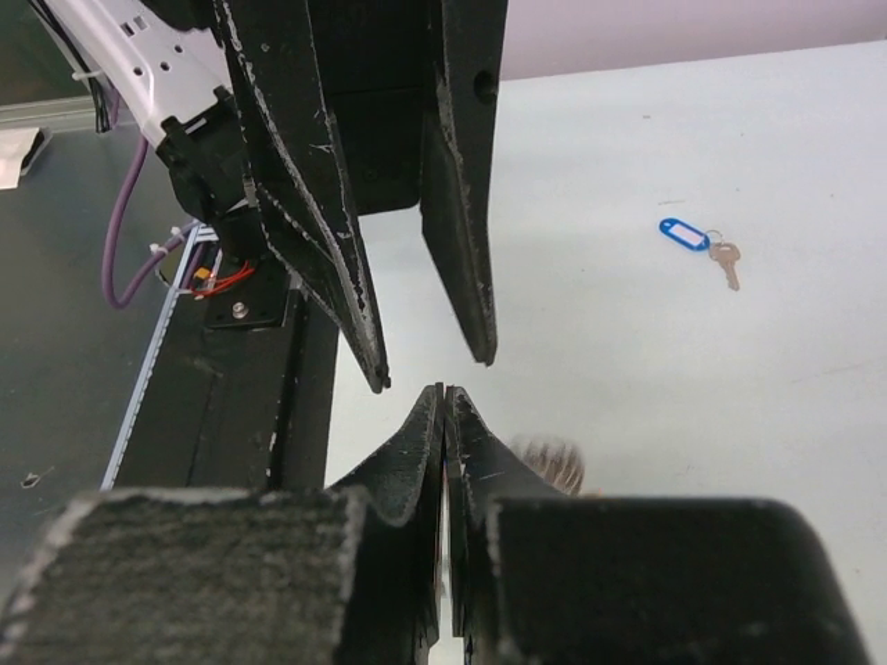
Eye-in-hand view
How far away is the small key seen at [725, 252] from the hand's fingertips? I estimate 41.4 centimetres.
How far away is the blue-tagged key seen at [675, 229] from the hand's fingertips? I estimate 41.6 centimetres.
